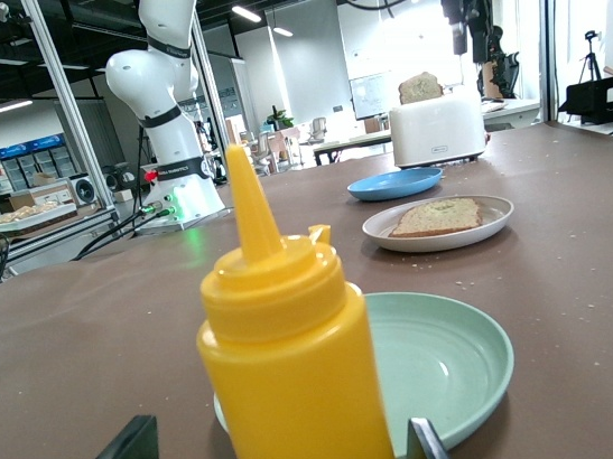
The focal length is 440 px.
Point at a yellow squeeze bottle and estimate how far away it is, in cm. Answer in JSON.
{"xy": [286, 342], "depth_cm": 10.0}
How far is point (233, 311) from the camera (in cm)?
10.1
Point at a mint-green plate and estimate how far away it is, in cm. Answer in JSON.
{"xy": [443, 353], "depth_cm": 31.2}
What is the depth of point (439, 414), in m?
0.255
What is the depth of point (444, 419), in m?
0.251
